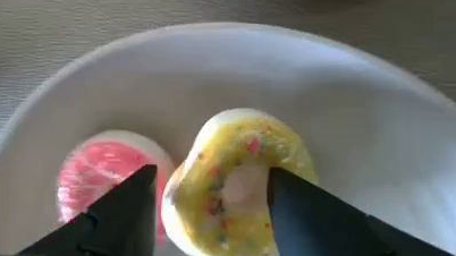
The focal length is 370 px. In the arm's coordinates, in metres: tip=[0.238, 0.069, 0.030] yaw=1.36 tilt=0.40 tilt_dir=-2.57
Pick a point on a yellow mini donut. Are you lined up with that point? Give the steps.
Yellow mini donut: at (238, 198)
Spot straight below the gripper: (220, 185)
Error right in the image ≈ 0.006 m
Error up in the image ≈ -0.003 m
Image right, in the arm's axes = (cos(yaw), sin(yaw)) = (cos(1.36), sin(1.36)) = (0.209, 0.978)
Image up, in the arm's axes = (-sin(yaw), cos(yaw)) = (-0.978, 0.209)
Move = error right × image right + error up × image up = 0.006 × (0.209, 0.978) + (-0.003) × (-0.978, 0.209) = (0.004, 0.005) m
Goal = tip + move = (0.238, 0.069) + (0.004, 0.005) = (0.242, 0.074) m
Distance to move = √(0.004² + 0.005²) = 0.006 m
Lined up (within 0.02 m)? 0.006 < 0.02, so yes
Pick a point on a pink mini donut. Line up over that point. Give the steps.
Pink mini donut: at (104, 173)
Spot straight below the gripper: (220, 185)
Error right in the image ≈ -0.041 m
Error up in the image ≈ 0.000 m
Image right, in the arm's axes = (cos(yaw), sin(yaw)) = (cos(1.36), sin(1.36)) = (0.209, 0.978)
Image up, in the arm's axes = (-sin(yaw), cos(yaw)) = (-0.978, 0.209)
Move = error right × image right + error up × image up = -0.041 × (0.209, 0.978) + 0.000 × (-0.978, 0.209) = (-0.009, -0.040) m
Goal = tip + move = (0.238, 0.069) + (-0.009, -0.040) = (0.229, 0.029) m
Distance to move = √((-0.009)² + (-0.040)²) = 0.041 m
Lined up before the move (within 0.02 m)? 0.041 ≥ 0.02, so no
